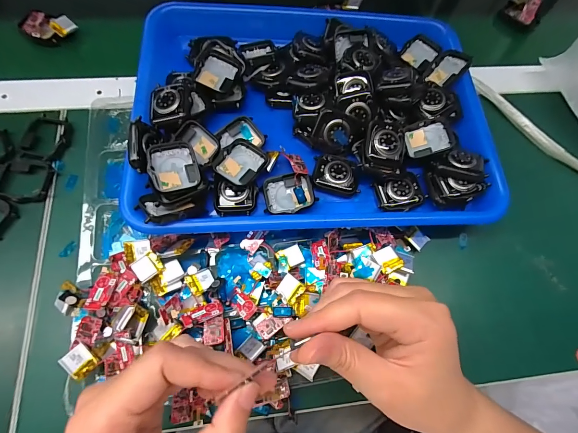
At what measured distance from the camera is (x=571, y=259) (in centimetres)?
28.9

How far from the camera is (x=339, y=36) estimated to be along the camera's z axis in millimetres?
315

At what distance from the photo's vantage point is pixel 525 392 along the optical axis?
481 mm

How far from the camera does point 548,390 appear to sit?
18.45 inches

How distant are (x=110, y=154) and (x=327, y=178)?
20.5 centimetres

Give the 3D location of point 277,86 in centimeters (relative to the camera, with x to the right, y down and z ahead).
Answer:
(-1.0, -12.5, 30.3)

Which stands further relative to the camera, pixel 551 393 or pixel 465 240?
pixel 551 393

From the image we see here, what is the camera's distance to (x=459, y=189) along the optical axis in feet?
0.885

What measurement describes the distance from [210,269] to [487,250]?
0.258m

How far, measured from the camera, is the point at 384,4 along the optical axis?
5.021 ft

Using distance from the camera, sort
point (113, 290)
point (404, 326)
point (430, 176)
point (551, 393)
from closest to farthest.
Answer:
point (404, 326) → point (113, 290) → point (430, 176) → point (551, 393)

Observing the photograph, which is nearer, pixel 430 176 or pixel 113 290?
pixel 113 290

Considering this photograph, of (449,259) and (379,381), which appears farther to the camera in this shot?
(449,259)

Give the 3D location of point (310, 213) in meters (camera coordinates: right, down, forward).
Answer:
(0.020, -0.002, 0.272)

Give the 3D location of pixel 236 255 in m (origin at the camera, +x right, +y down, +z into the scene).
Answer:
(-0.045, 0.033, 0.268)

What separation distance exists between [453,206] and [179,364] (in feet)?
0.817

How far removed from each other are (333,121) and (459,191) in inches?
5.02

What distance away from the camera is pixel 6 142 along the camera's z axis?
11.69 inches

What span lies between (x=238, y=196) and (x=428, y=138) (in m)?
0.185

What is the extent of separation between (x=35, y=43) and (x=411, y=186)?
42.2 centimetres

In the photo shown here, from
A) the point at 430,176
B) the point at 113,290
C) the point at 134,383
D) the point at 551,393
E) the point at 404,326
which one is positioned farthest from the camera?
the point at 551,393

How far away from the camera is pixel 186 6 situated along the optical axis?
326 millimetres

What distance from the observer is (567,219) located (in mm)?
303
